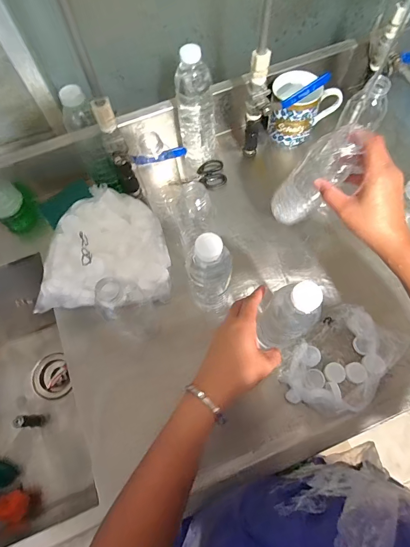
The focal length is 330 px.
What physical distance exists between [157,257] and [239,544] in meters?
0.381

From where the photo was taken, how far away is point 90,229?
50.9cm

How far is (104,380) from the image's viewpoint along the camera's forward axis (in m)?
0.518

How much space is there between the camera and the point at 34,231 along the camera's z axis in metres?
0.637

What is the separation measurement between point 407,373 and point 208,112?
1.791ft

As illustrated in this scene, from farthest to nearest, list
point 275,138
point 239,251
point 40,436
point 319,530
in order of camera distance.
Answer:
point 40,436 > point 275,138 > point 239,251 > point 319,530

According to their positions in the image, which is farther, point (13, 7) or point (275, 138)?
point (275, 138)

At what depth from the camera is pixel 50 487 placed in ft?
2.897

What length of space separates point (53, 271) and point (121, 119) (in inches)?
12.28

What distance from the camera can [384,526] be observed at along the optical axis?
23.0 centimetres

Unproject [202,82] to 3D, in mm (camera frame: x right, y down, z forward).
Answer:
(-3, -299, 510)

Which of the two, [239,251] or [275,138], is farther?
[275,138]

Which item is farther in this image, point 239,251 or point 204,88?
point 239,251

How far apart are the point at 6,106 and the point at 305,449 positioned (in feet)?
2.537

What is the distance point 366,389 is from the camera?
49.0cm

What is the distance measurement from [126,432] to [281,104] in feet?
1.899

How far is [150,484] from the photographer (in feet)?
0.994

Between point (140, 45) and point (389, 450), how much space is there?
62.71 inches

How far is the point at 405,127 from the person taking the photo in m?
0.787

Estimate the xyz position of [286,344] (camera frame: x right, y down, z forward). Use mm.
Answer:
(132, 115, 530)

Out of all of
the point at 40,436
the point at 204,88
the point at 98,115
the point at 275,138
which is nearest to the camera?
the point at 98,115

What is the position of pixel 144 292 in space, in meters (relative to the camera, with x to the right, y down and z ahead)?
(-0.099, 0.030, 0.529)

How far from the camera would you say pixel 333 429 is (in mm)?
483
